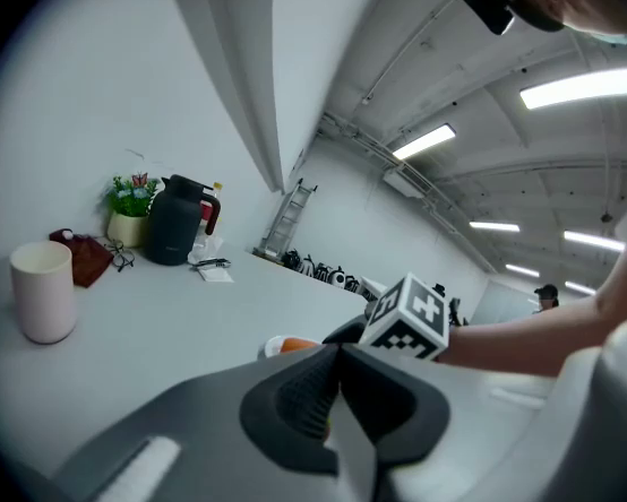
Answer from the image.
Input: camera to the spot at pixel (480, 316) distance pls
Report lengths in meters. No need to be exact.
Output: 3.83 m.
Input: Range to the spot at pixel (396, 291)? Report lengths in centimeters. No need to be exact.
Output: 16 cm.
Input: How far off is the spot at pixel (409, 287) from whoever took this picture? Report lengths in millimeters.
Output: 153 mm.
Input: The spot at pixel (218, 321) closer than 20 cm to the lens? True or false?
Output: False.
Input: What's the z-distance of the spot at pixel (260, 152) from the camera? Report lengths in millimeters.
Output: 1374 mm.
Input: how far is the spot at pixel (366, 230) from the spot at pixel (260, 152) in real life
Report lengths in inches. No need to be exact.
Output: 121 in.
